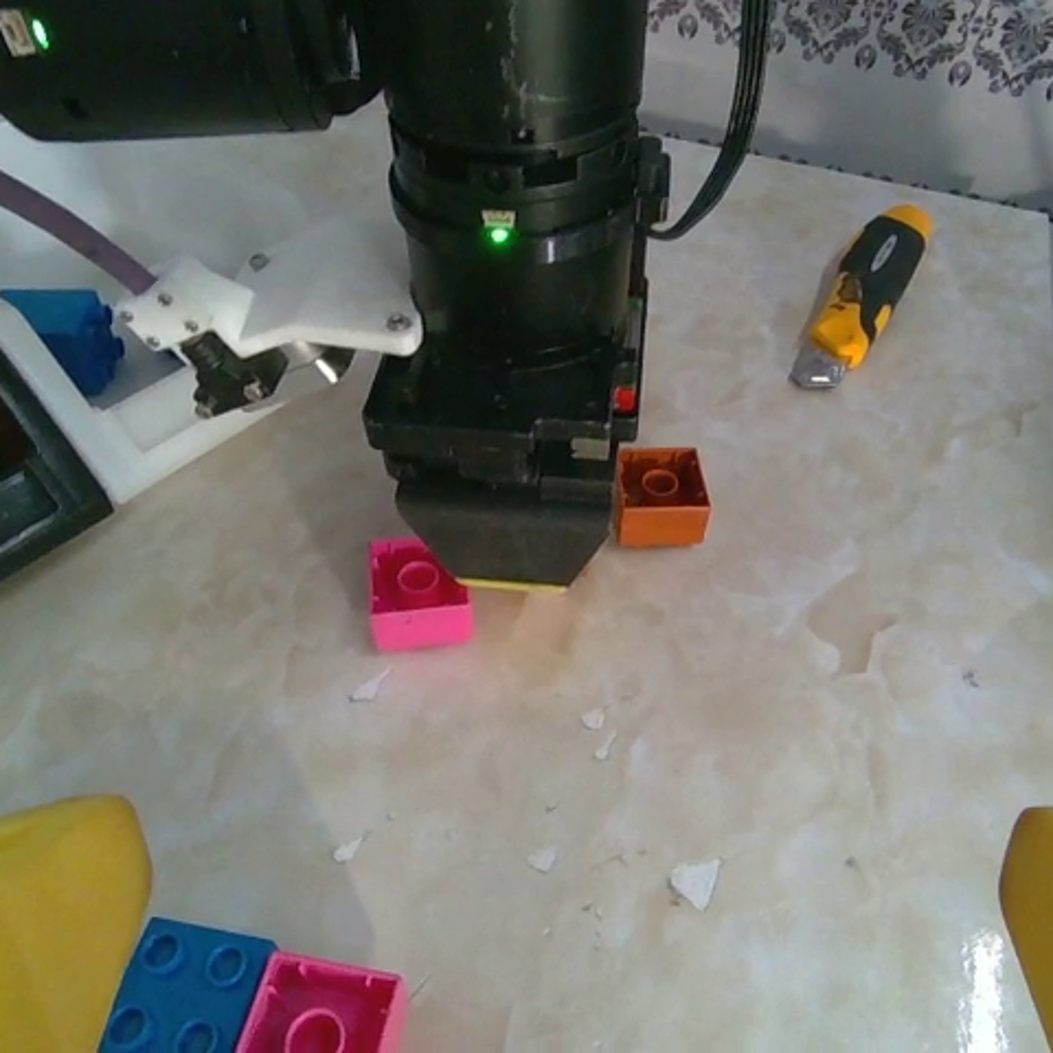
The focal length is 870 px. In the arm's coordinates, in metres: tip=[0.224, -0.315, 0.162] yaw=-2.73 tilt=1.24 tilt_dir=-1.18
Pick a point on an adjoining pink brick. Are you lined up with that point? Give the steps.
Adjoining pink brick: pixel (314, 1008)
Spot straight below the gripper: below the image
Offset right in the image ~ -0.051 m
Offset up in the image ~ 0.018 m
Image right, in the arm's axes = (cos(yaw), sin(yaw)) = (cos(-2.73), sin(-2.73)) = (-0.916, -0.400)
Image up, in the arm's axes = (-sin(yaw), cos(yaw)) = (0.400, -0.916)
Move = offset right * image right + offset up * image up = -0.051 * (-0.916, -0.400) + 0.018 * (0.400, -0.916) = (0.054, 0.004) m
New position = tip + move = (0.224, -0.315) + (0.054, 0.004) = (0.278, -0.311) m
Length of the move = sqrt(0.054**2 + 0.004**2) = 0.054 m
Lined up (within 0.02 m)? 0.054 >= 0.02, so no
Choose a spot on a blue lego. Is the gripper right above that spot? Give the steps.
Blue lego: pixel (189, 988)
Spot straight below the gripper: below the image
Offset right in the image ~ -0.081 m
Offset up in the image ~ 0.022 m
Image right, in the arm's axes = (cos(yaw), sin(yaw)) = (cos(-2.73), sin(-2.73)) = (-0.916, -0.400)
Image up, in the arm's axes = (-sin(yaw), cos(yaw)) = (0.400, -0.916)
Move = offset right * image right + offset up * image up = -0.081 * (-0.916, -0.400) + 0.022 * (0.400, -0.916) = (0.083, 0.012) m
New position = tip + move = (0.224, -0.315) + (0.083, 0.012) = (0.307, -0.303) m
Length of the move = sqrt(0.083**2 + 0.012**2) = 0.084 m
Lined up (within 0.02 m)? 0.084 >= 0.02, so no
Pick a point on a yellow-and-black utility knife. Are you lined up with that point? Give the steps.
Yellow-and-black utility knife: pixel (880, 262)
Spot straight below the gripper: below the image
Offset right in the image ~ 0.158 m
Offset up in the image ~ 0.351 m
Image right, in the arm's axes = (cos(yaw), sin(yaw)) = (cos(-2.73), sin(-2.73)) = (-0.916, -0.400)
Image up, in the arm's axes = (-sin(yaw), cos(yaw)) = (0.400, -0.916)
Move = offset right * image right + offset up * image up = 0.158 * (-0.916, -0.400) + 0.351 * (0.400, -0.916) = (-0.004, -0.385) m
New position = tip + move = (0.224, -0.315) + (-0.004, -0.385) = (0.220, -0.700) m
Length of the move = sqrt((-0.004)**2 + (-0.385)**2) = 0.385 m
Lined up (within 0.02 m)? 0.385 >= 0.02, so no
